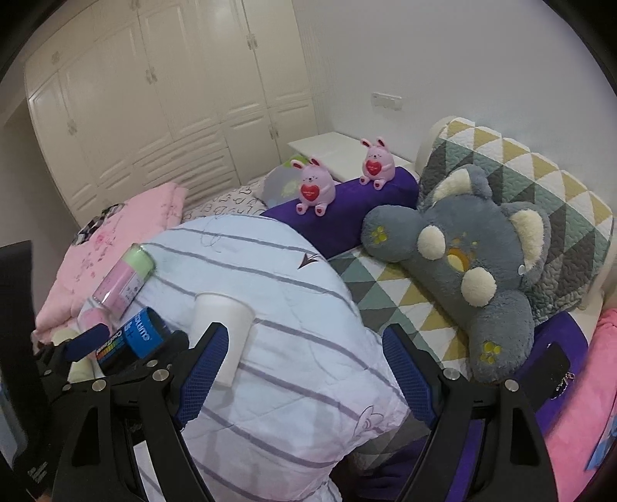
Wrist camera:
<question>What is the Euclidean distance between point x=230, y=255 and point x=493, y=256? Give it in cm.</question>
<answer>54.6</answer>
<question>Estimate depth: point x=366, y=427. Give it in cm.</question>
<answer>21.4</answer>
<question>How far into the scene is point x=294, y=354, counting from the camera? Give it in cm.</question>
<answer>24.0</answer>
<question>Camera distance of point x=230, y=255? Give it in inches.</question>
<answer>14.7</answer>
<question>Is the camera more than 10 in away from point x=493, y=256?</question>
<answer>Yes</answer>
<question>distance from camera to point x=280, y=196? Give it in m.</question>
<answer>1.118</answer>
